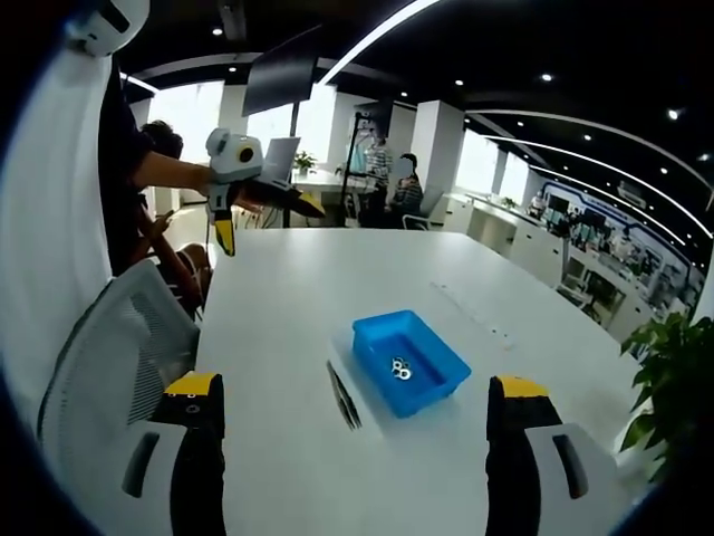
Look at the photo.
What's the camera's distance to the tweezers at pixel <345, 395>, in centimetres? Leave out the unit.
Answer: 30
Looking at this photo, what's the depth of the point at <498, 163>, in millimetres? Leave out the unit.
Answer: 4910
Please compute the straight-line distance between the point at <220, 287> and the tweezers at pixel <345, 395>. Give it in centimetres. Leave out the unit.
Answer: 37
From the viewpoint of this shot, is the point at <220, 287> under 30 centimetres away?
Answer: Nope.
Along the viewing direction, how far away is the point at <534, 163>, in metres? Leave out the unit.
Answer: 4.87
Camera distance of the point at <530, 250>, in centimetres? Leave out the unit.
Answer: 207
